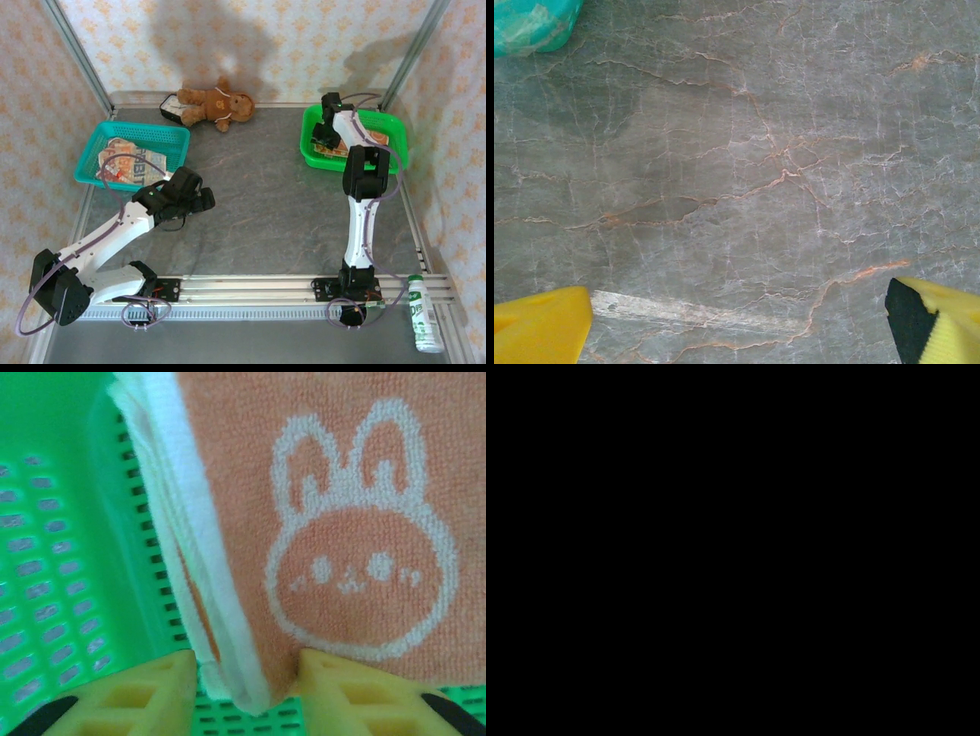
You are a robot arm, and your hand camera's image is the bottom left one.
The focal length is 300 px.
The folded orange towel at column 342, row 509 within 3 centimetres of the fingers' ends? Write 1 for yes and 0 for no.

0

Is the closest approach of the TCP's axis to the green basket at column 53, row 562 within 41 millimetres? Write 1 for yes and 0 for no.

0

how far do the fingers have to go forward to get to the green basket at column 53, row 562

0.6 inches forward.

